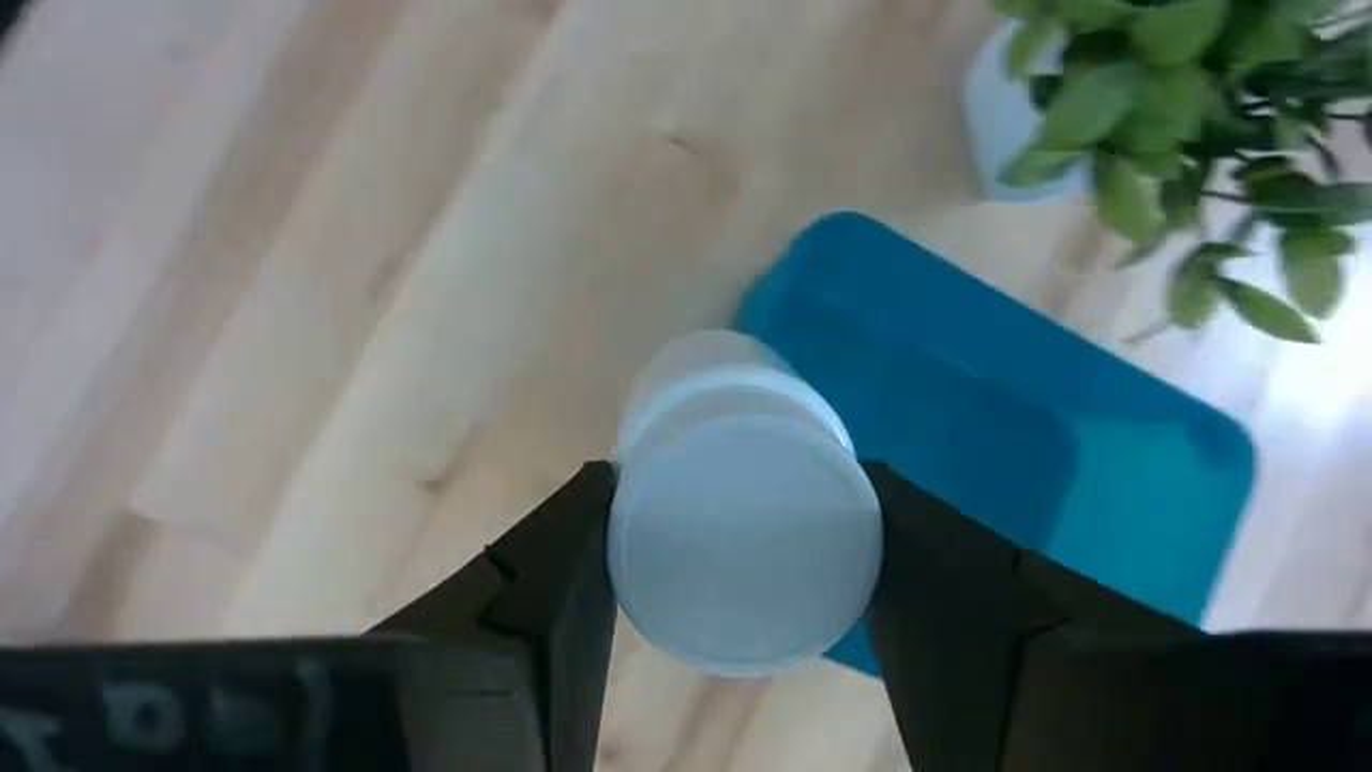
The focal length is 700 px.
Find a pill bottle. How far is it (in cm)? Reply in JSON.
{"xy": [747, 522], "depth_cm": 8.3}
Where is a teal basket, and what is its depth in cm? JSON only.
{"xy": [1072, 464], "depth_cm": 29.8}
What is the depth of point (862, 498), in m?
0.084
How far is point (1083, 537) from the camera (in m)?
0.299
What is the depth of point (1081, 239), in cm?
29.7
